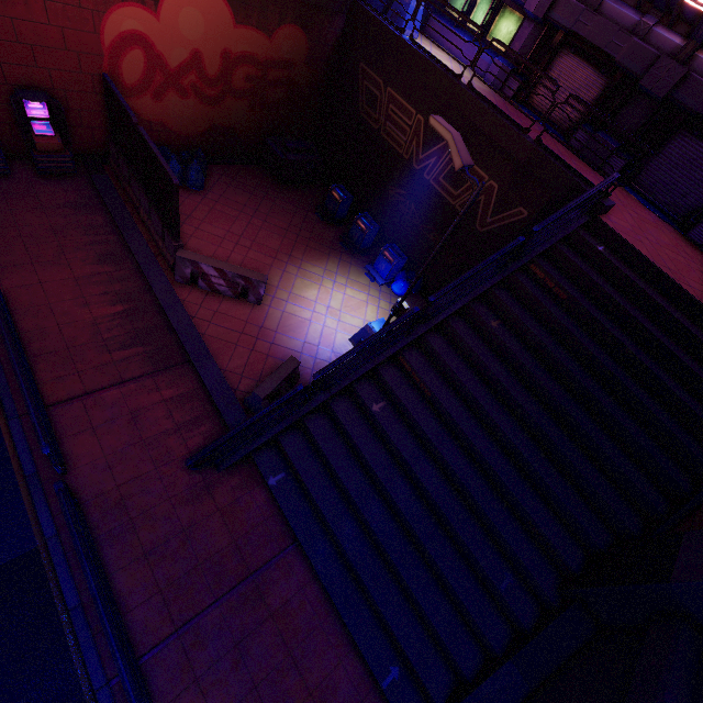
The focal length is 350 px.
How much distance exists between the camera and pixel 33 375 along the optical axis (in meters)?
7.48

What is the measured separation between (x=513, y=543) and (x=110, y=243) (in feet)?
41.7

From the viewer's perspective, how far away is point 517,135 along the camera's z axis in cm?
1000

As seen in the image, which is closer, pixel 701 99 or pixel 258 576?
pixel 258 576

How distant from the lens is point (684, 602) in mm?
5180

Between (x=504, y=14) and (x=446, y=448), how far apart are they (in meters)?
16.7

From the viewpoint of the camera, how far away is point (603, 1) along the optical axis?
441 inches

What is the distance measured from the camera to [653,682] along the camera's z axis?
466 centimetres

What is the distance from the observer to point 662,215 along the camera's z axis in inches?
462

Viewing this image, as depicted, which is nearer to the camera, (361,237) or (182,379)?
(182,379)

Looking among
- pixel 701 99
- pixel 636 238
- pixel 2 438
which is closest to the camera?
pixel 2 438

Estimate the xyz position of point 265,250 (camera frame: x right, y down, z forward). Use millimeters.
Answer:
(-2995, -3492, 12211)

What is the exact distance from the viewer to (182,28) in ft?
34.6

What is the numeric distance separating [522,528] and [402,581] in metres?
2.72

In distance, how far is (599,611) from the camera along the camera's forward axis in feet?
20.6

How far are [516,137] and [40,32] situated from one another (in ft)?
42.4

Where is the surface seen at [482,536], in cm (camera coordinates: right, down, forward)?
(274, 386, 734)

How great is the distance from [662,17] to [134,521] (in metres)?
19.2

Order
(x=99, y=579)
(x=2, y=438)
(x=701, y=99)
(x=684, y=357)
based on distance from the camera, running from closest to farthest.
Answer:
(x=99, y=579) < (x=2, y=438) < (x=684, y=357) < (x=701, y=99)

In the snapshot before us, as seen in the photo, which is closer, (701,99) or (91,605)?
(91,605)

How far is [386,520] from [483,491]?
86.0 inches

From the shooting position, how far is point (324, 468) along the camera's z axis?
26.5 feet

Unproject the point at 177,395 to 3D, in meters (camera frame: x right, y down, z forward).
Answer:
(-4.13, 1.05, 8.33)
